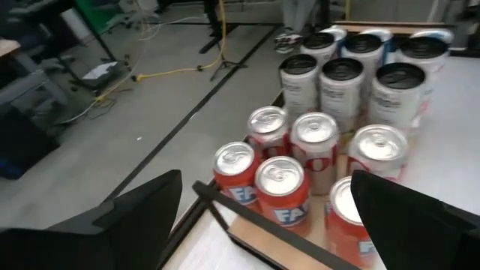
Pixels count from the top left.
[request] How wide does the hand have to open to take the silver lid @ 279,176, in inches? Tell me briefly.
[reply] The silver lid @ 279,176 measures 2.1 in across.
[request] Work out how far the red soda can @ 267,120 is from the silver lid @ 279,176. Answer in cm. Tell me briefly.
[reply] Between the red soda can @ 267,120 and the silver lid @ 279,176, the distance is 9.8 cm.
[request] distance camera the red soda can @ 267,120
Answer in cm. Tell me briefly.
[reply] In camera coordinates, the red soda can @ 267,120 has a depth of 34.8 cm.
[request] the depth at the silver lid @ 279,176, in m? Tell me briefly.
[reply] The silver lid @ 279,176 sits 0.280 m from the camera.
